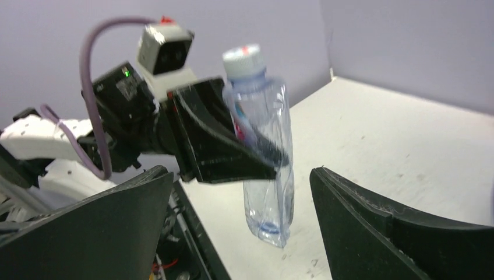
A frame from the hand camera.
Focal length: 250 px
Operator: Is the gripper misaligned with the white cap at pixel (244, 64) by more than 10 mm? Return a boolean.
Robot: True
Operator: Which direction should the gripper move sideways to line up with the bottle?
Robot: Right
